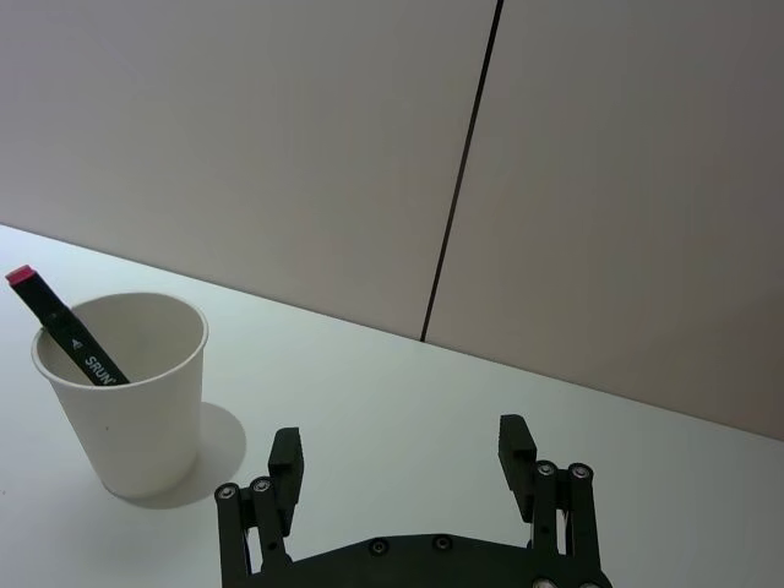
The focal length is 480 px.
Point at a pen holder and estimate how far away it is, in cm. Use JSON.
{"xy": [123, 393], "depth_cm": 24.4}
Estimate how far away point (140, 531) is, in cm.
31.0
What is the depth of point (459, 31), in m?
0.345
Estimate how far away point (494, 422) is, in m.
0.429
